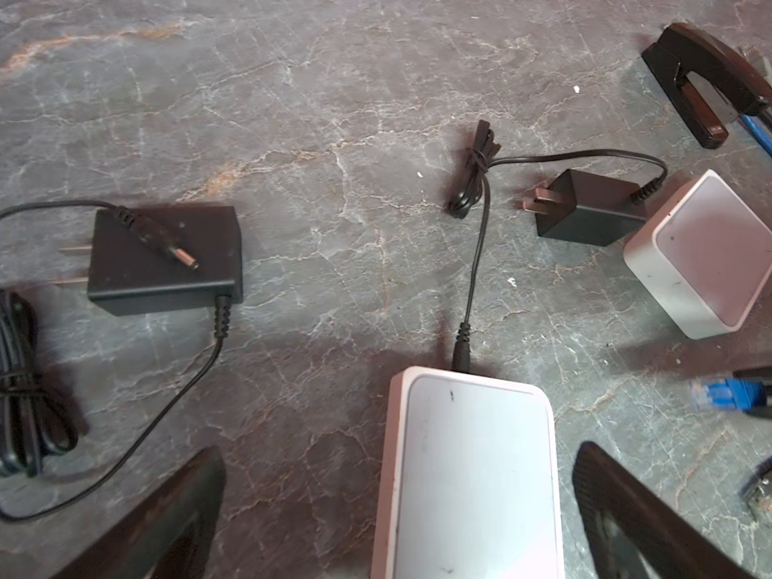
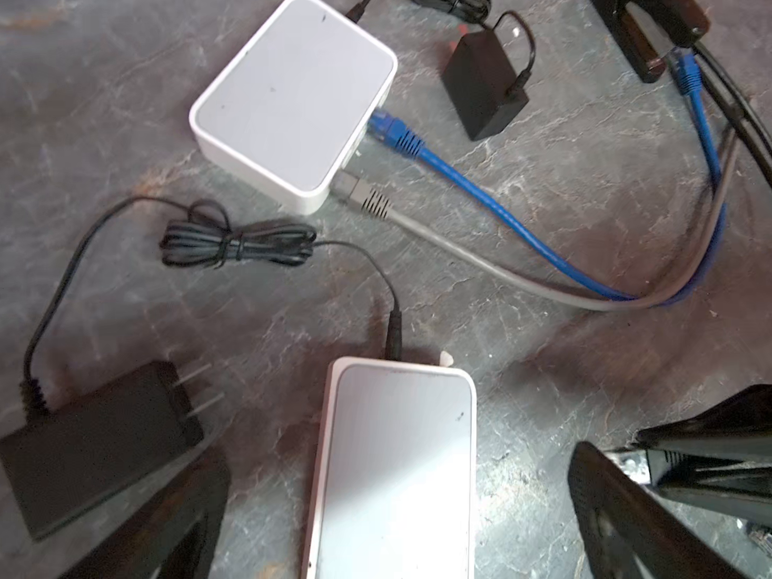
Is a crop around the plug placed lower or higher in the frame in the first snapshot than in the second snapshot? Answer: lower
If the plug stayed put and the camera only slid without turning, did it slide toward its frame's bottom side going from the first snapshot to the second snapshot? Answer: yes
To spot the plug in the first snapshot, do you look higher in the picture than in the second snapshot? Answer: no
